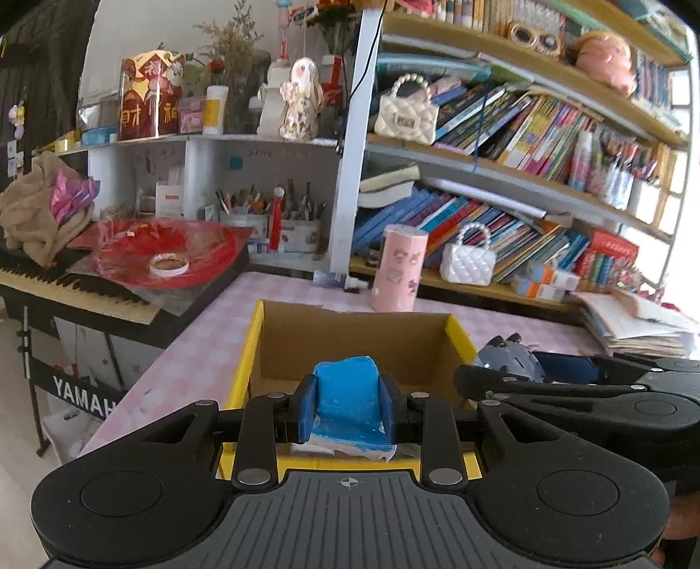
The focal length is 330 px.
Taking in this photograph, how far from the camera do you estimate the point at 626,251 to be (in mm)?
712

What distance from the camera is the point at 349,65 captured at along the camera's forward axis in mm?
614

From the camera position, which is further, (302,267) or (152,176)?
(152,176)

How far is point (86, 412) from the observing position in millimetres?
738

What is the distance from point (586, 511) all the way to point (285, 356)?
38.7cm

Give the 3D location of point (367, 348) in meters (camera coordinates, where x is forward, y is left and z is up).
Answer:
(0.410, -0.021, -0.058)

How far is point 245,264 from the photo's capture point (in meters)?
0.74

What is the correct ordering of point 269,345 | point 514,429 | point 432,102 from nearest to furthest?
point 514,429, point 269,345, point 432,102

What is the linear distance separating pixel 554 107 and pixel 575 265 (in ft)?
1.40

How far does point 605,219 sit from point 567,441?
1.17 metres

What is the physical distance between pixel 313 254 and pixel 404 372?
0.52m

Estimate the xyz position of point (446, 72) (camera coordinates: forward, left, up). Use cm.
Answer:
(55.0, -20.4, 49.3)

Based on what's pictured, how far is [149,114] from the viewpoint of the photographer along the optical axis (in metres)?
0.60

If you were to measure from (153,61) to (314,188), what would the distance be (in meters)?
0.59

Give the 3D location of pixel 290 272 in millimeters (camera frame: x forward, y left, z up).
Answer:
(760, 143, 69)

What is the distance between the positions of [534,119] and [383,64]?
0.38 metres

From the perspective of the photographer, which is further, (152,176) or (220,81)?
(152,176)

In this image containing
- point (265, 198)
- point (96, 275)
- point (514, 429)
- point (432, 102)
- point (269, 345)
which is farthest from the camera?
point (265, 198)

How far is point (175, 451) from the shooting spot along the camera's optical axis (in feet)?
0.21

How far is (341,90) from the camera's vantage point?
2.060ft

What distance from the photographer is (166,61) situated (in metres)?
0.54

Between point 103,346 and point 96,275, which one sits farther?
point 103,346

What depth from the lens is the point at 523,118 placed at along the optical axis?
603mm
